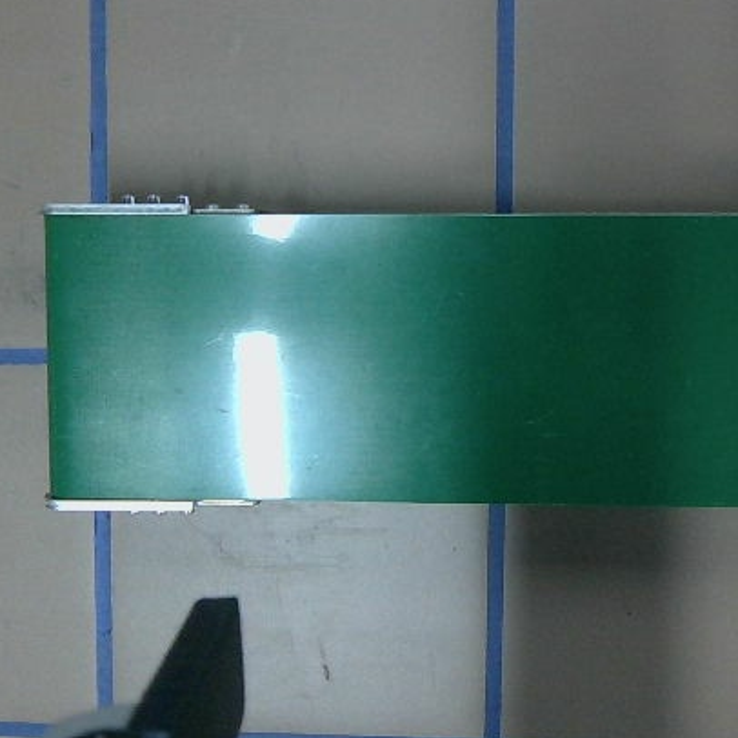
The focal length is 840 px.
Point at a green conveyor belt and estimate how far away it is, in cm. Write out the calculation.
Location: (529, 355)
Opposite edges: (523, 503), (525, 215)
Size in pixels = √((525 − 523)² + (503 − 215)²) = 288 px
Real size ≈ 14.8 cm
Distance from the camera = focal length × real size ÷ size in pixels = 840 × 14.8 ÷ 288 = 43.2 cm
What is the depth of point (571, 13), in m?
0.49
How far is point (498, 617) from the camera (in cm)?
51.1
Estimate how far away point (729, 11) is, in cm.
48.8
